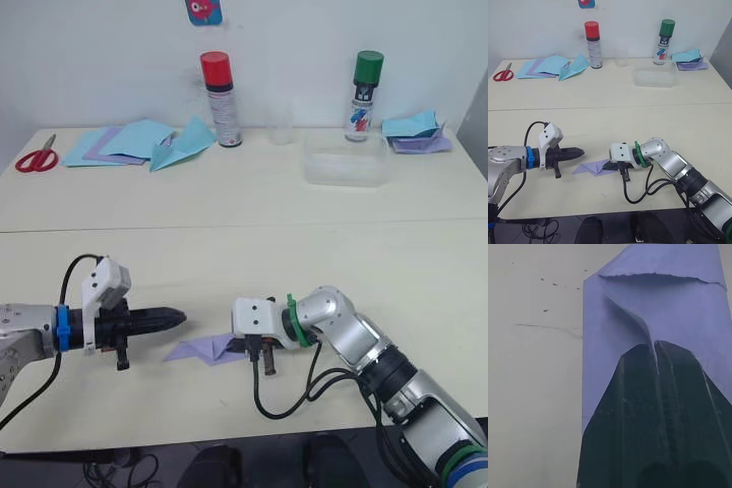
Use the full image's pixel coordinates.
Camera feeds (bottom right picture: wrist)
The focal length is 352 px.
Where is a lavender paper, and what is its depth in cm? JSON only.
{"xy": [676, 291], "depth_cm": 11.5}
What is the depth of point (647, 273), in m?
0.117
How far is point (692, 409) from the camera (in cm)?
6.7
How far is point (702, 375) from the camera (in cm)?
7.5
